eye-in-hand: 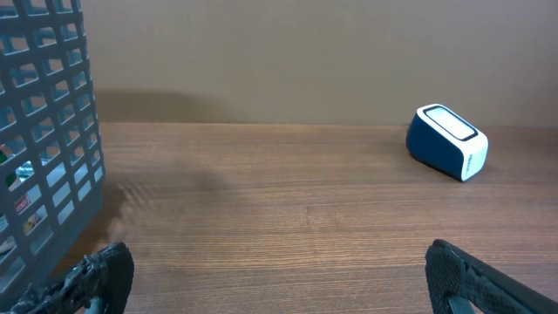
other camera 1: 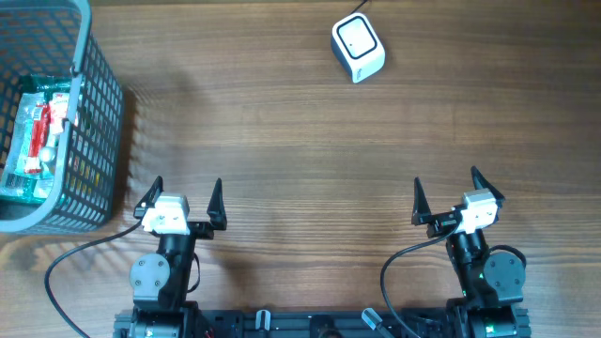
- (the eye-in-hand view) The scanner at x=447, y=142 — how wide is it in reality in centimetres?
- ~13 centimetres
